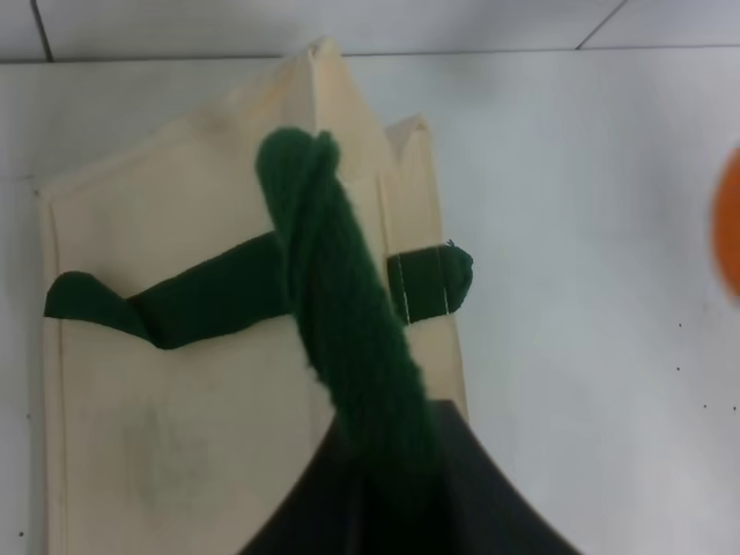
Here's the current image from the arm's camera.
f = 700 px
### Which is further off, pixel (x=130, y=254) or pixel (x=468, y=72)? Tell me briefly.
Looks like pixel (x=468, y=72).

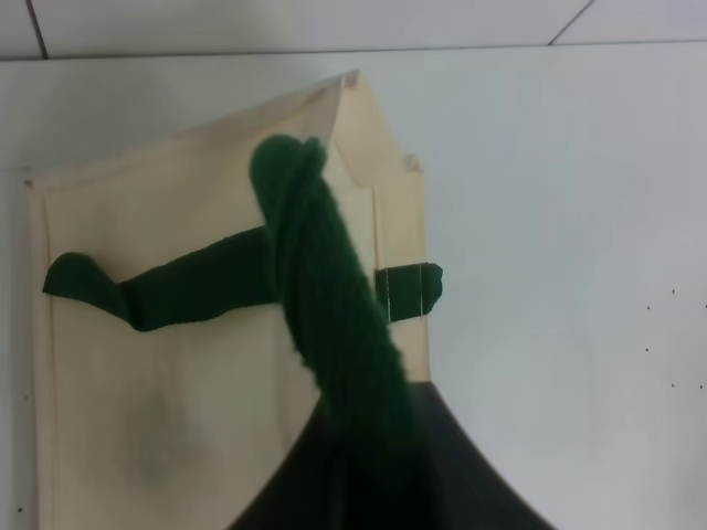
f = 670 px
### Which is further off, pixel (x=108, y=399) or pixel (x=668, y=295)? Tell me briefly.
Looks like pixel (x=668, y=295).

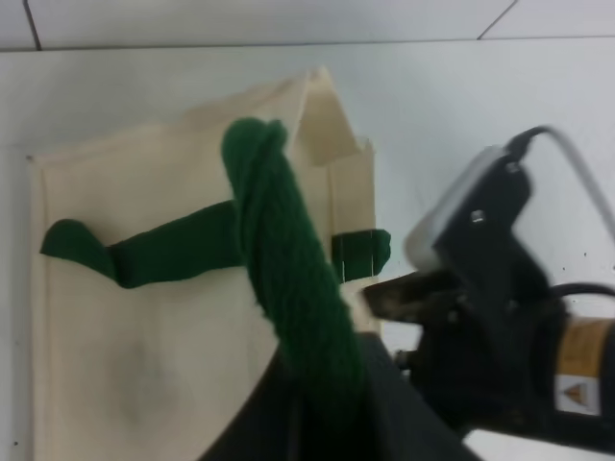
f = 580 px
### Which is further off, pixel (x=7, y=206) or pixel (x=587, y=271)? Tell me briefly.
Looks like pixel (x=587, y=271).

